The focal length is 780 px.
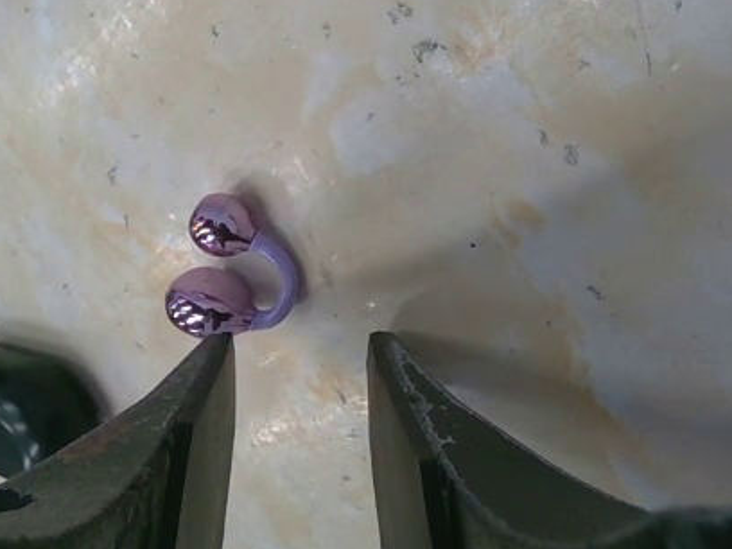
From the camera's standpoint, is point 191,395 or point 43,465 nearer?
point 43,465

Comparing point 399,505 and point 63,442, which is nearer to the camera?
point 399,505

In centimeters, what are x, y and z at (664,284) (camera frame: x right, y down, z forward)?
(4.4, 0.1, 11.7)

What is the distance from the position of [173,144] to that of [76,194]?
1.61 inches

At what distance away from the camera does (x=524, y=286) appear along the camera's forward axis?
5.12 inches

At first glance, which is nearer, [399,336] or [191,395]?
[191,395]

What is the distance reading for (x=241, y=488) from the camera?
198 millimetres

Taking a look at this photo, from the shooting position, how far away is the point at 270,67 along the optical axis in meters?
0.141

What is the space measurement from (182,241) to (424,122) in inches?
2.78

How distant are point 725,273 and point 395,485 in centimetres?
5.5

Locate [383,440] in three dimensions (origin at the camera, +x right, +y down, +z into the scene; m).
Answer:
(0.003, 0.027, 0.130)

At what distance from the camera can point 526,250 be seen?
5.01 inches

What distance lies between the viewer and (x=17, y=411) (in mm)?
207

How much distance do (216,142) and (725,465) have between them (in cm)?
10.7

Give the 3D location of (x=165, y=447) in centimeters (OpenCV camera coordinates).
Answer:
(-2.3, 2.0, 8.9)

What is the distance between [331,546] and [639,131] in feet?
0.405

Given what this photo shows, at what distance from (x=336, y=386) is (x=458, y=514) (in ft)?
0.309

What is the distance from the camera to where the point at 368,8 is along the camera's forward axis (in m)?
0.125

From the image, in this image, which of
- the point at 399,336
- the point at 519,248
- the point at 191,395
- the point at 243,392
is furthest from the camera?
the point at 243,392

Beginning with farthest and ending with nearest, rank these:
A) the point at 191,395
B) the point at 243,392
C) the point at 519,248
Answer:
the point at 243,392 → the point at 519,248 → the point at 191,395

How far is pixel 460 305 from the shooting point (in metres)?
0.139

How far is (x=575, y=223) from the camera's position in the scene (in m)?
0.121

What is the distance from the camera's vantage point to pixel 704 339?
0.385 feet
